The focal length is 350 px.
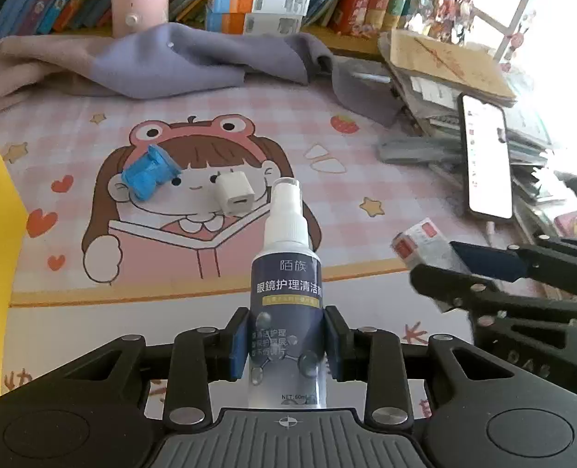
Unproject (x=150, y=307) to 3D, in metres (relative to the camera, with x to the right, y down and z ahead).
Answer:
(-0.101, 0.054, 0.235)

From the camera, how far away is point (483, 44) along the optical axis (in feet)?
1.75

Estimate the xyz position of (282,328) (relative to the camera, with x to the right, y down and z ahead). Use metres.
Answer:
(-0.002, 0.036, 0.129)

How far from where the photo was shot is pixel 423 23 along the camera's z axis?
1.534 feet

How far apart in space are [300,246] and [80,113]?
1.190 feet

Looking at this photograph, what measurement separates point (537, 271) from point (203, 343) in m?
0.19

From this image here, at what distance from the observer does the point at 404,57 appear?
1.288ft

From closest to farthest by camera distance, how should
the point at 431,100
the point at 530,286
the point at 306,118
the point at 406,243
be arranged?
the point at 406,243
the point at 530,286
the point at 431,100
the point at 306,118

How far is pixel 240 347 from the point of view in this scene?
11.0 cm

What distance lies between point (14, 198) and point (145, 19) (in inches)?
12.05

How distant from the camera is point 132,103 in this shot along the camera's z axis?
0.37m

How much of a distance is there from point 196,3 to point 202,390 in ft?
1.78

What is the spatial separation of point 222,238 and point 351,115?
262 mm

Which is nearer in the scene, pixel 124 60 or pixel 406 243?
pixel 406 243

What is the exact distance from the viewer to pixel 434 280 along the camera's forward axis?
6.86 inches

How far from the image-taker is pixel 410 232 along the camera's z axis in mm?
201

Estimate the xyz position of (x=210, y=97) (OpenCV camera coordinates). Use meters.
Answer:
(-0.098, -0.171, 0.403)

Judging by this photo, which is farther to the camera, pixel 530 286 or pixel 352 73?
pixel 352 73

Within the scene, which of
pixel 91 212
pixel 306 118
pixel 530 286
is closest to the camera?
pixel 91 212

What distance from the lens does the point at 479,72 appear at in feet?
1.29

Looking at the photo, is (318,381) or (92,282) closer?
(318,381)

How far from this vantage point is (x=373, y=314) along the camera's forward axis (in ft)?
0.88

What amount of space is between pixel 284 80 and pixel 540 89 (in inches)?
31.72
